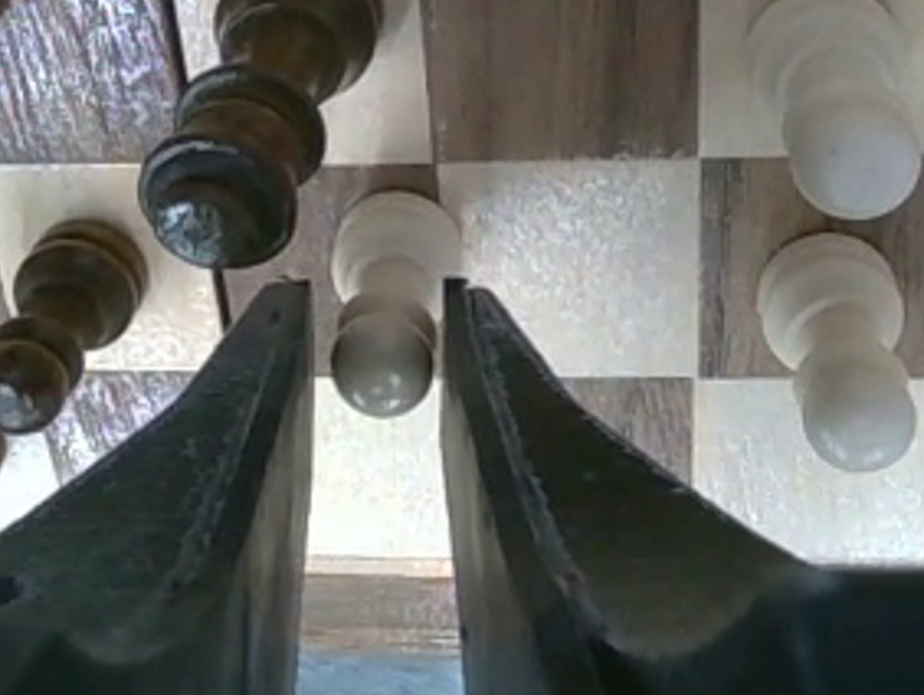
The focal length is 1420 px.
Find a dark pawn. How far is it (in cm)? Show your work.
Pixel: (240, 132)
Edge pixels: (201, 73), (326, 131)
Size in the image = sqrt((326 - 201)**2 + (131 - 73)**2) = 138 px
Real size ~ 1.2 cm
Distance = focal length * real size / size in the image = 1420 * 1.2 / 138 = 12.3 cm
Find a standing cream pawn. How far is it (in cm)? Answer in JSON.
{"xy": [388, 290], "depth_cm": 15.6}
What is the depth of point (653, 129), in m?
0.157
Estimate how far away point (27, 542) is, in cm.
8.3
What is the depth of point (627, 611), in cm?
6.9
